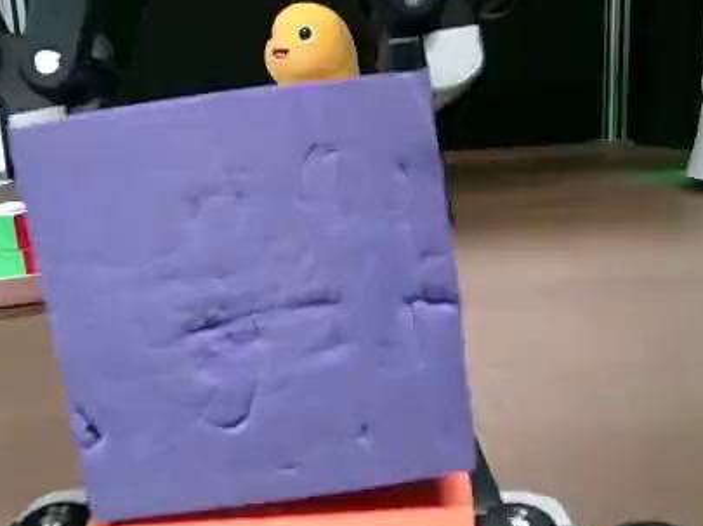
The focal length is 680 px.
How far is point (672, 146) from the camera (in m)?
1.202
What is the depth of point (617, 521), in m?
0.192
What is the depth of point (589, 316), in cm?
36.1
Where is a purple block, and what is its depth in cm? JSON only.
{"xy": [245, 245], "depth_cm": 8.9}
